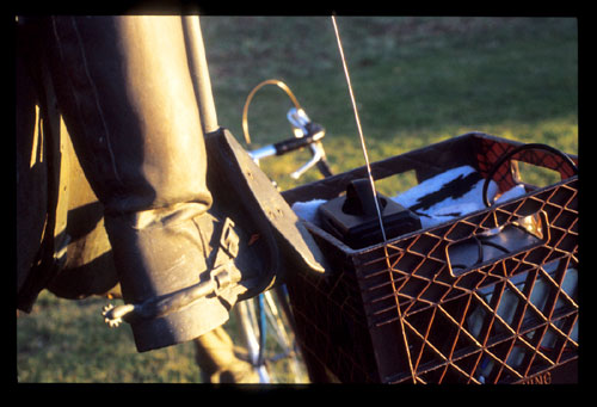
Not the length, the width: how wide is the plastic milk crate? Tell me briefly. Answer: Roughly 34 centimeters.
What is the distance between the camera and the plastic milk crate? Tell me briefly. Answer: I'd say 132 centimeters.
